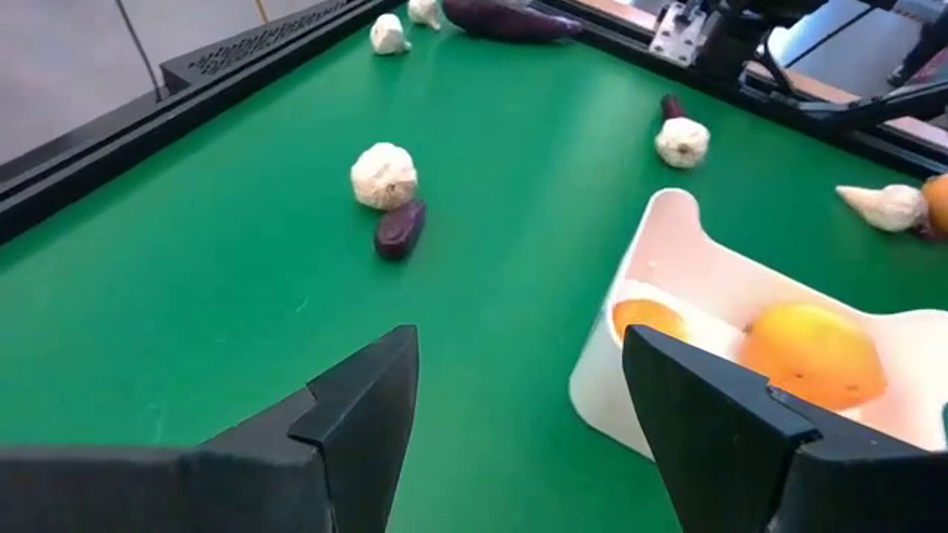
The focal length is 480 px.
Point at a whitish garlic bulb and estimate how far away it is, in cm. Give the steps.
Pixel: (382, 175)
Edges: (384, 142), (384, 209)
Size in pixels = 209 - 142 = 67 px
True size ≈ 4.6 cm
Depth = focal length * true size / size in pixels = 480 * 4.6 / 67 = 33.0 cm
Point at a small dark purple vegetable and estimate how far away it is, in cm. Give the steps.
Pixel: (403, 221)
Edges: (382, 219), (418, 237)
Size in pixels = sqrt((418 - 382)^2 + (237 - 219)^2) = 40 px
True size ≈ 2.6 cm
Depth = focal length * true size / size in pixels = 480 * 2.6 / 40 = 31.2 cm
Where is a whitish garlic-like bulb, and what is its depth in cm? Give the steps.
Pixel: (683, 139)
Edges: (659, 131), (704, 154)
Size in pixels = sqrt((704 - 659)^2 + (154 - 131)^2) = 51 px
True size ≈ 4.5 cm
Depth = focal length * true size / size in pixels = 480 * 4.5 / 51 = 42.4 cm
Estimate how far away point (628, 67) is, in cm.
56.2
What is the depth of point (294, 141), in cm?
37.5
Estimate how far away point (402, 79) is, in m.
0.46
